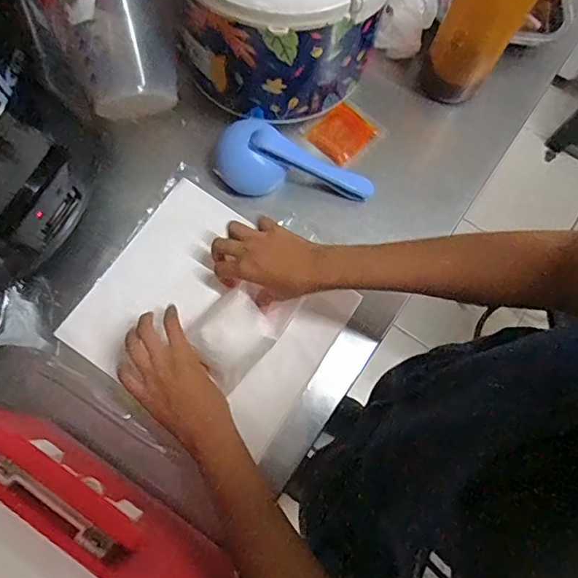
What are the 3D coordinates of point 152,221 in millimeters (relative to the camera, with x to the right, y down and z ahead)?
(-170, -84, 622)

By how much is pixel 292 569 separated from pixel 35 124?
497 mm

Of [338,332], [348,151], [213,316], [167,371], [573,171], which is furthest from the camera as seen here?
[573,171]

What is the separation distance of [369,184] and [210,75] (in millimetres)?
235

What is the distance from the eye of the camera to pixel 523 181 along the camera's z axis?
1.591 metres

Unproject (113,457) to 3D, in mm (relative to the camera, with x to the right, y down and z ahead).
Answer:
(-188, 180, 540)

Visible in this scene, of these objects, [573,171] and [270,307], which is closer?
[270,307]

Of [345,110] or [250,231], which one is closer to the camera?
[250,231]

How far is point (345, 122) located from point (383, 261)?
0.273 metres

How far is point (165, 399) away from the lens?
0.484 m

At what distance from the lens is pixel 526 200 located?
1.610 m

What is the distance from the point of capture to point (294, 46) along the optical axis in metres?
0.517

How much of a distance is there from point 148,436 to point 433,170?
1.576 ft

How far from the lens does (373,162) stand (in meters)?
0.662

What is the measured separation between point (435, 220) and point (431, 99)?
0.176 m

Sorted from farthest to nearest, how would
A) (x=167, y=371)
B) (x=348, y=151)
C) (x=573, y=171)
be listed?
(x=573, y=171)
(x=348, y=151)
(x=167, y=371)

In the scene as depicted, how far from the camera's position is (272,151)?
592 mm

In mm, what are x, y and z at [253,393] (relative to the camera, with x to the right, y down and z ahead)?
(-41, 117, 572)

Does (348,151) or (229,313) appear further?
(348,151)

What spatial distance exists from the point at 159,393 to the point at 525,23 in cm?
66.0

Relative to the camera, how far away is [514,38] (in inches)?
27.52

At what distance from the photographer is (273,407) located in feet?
1.876

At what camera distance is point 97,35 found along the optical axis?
56.8cm
